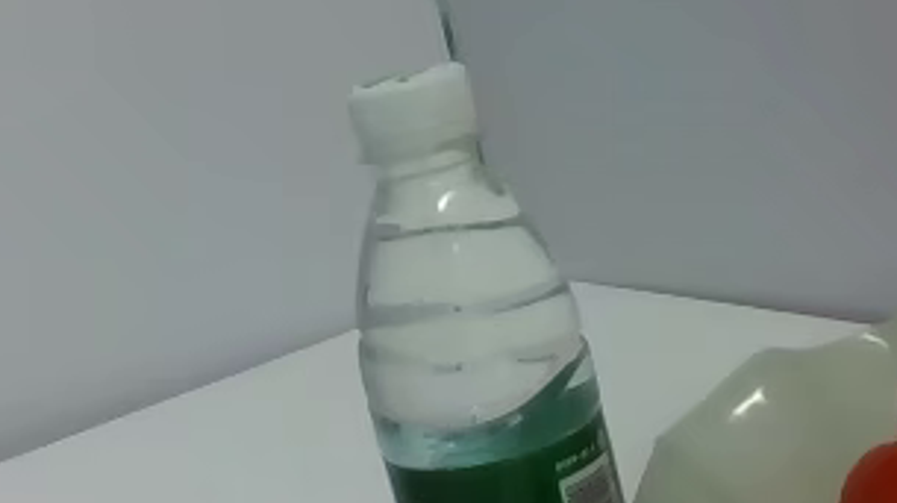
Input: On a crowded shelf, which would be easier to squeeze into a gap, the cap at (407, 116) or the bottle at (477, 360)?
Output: The cap.
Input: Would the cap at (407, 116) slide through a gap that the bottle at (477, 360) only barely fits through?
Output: Yes.
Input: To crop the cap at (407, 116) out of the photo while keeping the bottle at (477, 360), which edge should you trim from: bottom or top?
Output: Top.
